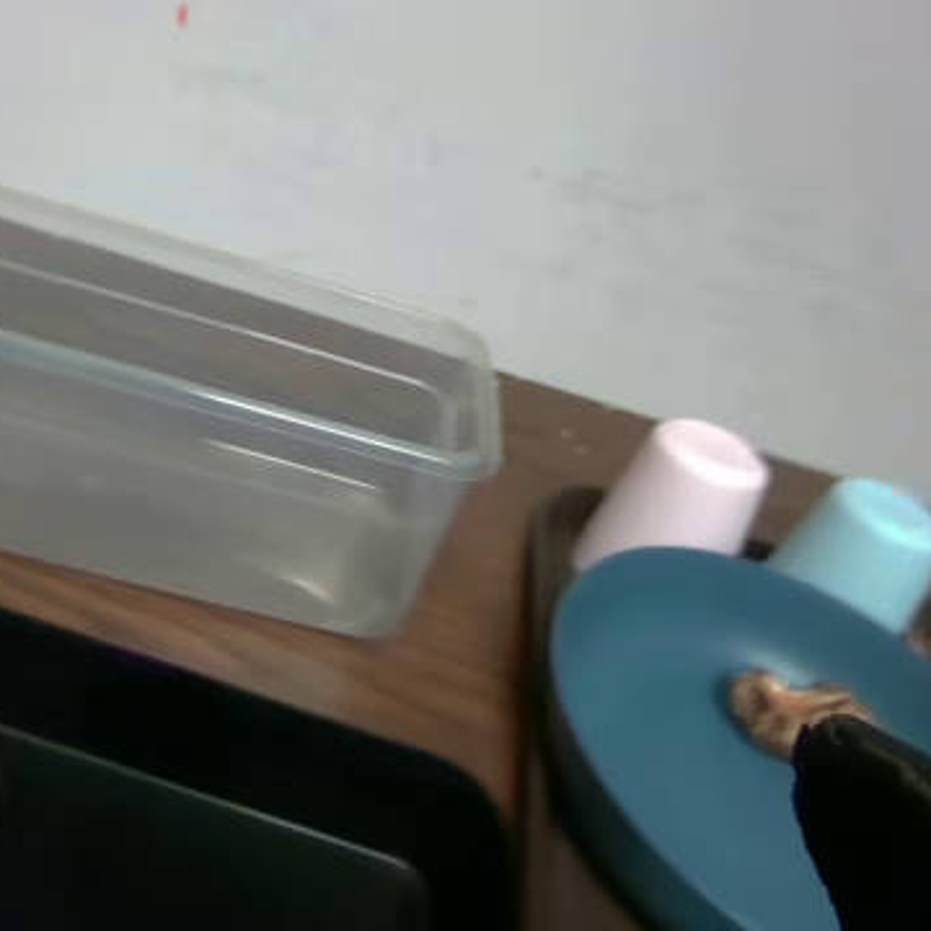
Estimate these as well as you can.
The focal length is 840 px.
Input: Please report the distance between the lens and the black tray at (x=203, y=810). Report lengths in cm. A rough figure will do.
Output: 26 cm.
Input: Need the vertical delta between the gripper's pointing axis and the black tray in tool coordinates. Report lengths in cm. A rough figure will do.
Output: 14 cm down.
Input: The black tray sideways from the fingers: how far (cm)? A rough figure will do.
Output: 6 cm to the left.
